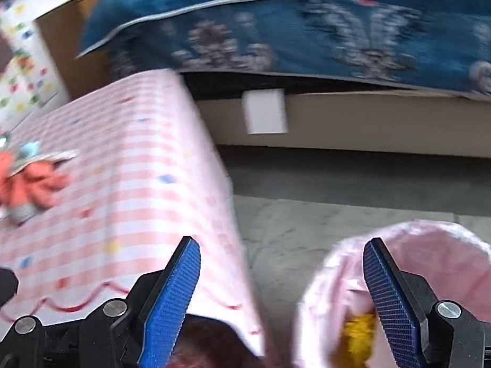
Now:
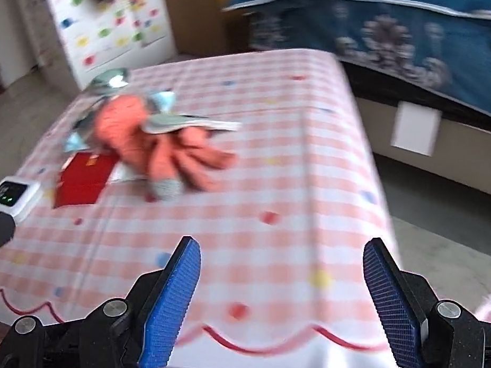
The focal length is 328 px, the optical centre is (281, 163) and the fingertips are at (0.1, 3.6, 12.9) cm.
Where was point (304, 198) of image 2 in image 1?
[109, 192]
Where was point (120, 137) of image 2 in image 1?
out of view
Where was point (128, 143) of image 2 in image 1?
[3, 189]
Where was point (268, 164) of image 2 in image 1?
[91, 175]
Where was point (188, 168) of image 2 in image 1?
[35, 194]
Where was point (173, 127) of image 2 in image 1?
[22, 166]
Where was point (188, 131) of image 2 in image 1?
[32, 167]
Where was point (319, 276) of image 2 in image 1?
[111, 246]
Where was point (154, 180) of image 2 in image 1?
[13, 210]
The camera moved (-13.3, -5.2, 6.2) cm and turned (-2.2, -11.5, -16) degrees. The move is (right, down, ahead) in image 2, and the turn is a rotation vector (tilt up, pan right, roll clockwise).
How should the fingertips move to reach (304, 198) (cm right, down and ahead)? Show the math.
Same point in image 1: (109, 192)
Lens distortion: too large to triangulate
Depth by eye: about 27.1 cm
Right of the camera = (x - centre x) * depth / focal length = (304 - 281) * 27.1 / 328 = 1.9 cm
Down from the camera = (y - centre y) * depth / focal length = (198 - 163) * 27.1 / 328 = 2.9 cm
From the fingertips = (right, down, depth) - fingertips = (1.9, 2.9, 27.1) - (0.1, 3.6, 12.9) = (1.8, -0.7, 14.2) cm
Would the fingertips close on that exact spot? no
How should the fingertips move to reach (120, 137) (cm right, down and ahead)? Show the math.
Same point in image 1: out of view, so can't triangulate
Depth by eye: about 32.4 cm
Right of the camera: about -17.4 cm
Down from the camera: about -2.8 cm
From the fingertips = (right, down, depth) - fingertips = (-17.4, -2.8, 32.4) - (0.1, 3.6, 12.9) = (-17.5, -6.4, 19.5) cm
Would the fingertips close on that exact spot? no
